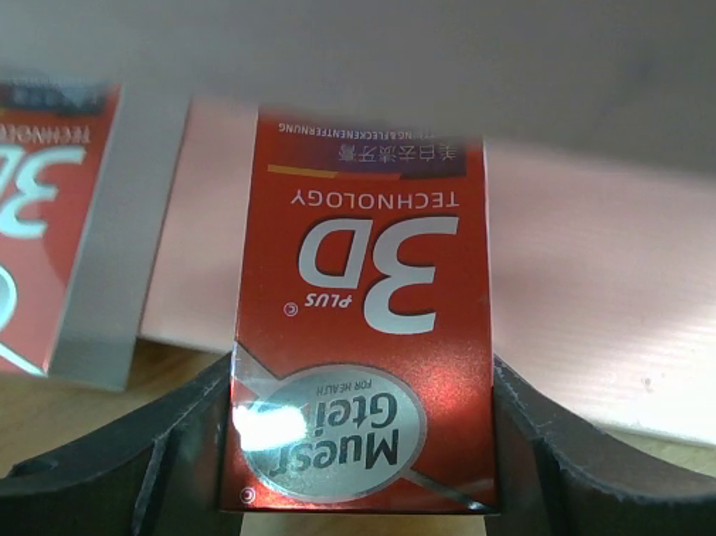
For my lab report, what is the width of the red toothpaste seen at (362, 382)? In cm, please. 5.3 centimeters
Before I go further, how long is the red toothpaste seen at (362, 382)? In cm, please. 8.4 centimeters
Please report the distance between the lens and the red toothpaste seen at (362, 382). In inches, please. 4.5 inches
